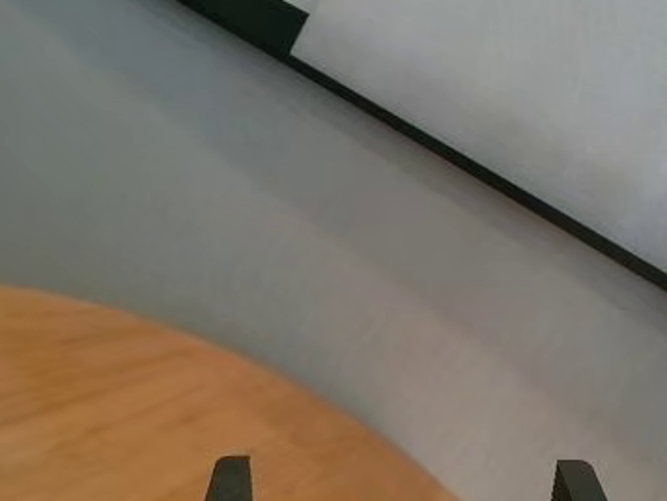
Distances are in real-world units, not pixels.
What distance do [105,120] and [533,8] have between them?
1.812 ft

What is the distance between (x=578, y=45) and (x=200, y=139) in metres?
0.424

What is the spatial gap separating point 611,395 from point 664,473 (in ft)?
0.221

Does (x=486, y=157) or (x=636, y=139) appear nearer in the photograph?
(x=636, y=139)

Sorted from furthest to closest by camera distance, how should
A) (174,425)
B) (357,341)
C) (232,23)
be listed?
(232,23) → (357,341) → (174,425)

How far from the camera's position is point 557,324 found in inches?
23.11

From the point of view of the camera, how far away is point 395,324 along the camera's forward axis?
26.40 inches

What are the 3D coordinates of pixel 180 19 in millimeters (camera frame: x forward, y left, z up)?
(874, 178, 268)

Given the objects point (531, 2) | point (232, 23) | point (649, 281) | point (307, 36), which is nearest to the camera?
point (649, 281)

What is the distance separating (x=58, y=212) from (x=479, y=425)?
625 millimetres

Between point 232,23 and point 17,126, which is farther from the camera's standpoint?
point 17,126

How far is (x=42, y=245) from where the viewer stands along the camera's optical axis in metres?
0.978

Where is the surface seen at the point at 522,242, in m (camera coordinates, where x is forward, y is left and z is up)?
(0.612, -0.158, 0.007)

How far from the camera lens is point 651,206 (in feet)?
1.771

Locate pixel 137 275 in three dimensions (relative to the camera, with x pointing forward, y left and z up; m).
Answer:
(0.868, 0.229, -0.030)

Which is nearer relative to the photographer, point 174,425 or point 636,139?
point 174,425

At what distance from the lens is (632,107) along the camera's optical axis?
557 millimetres

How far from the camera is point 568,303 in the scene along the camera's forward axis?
1.917 ft

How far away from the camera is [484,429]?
61.1cm

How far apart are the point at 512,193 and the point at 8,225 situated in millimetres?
732

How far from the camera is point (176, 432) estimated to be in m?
0.495

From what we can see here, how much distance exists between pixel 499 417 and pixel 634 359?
4.70 inches

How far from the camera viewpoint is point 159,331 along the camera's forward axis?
62.6cm
